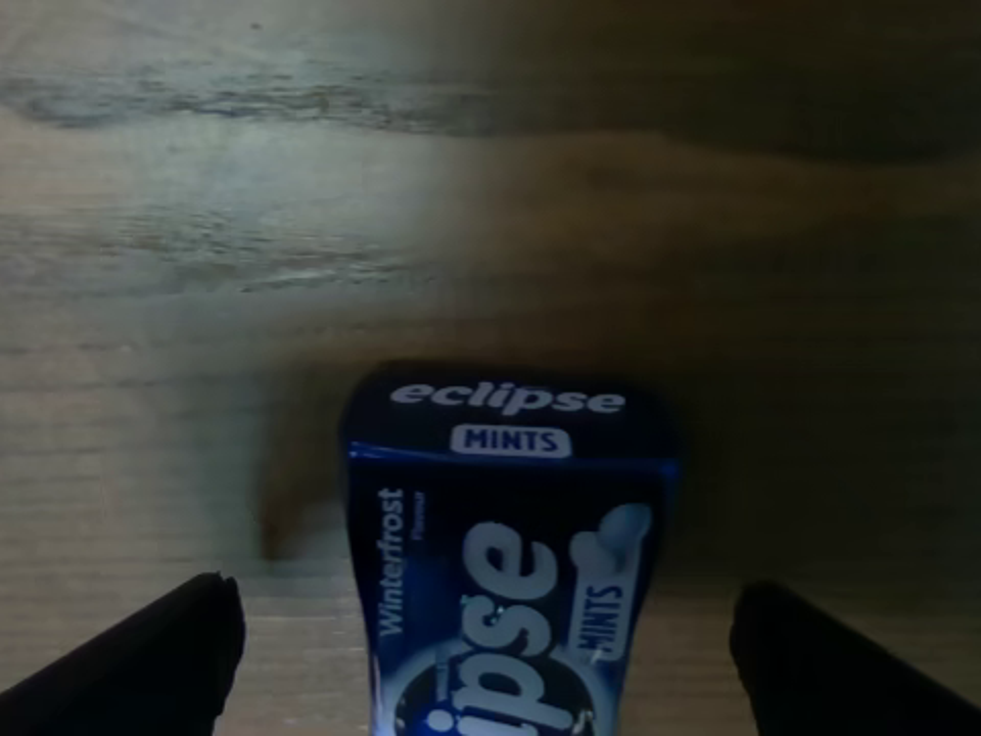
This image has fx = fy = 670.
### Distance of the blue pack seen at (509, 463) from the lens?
Approximately 0.080 meters.

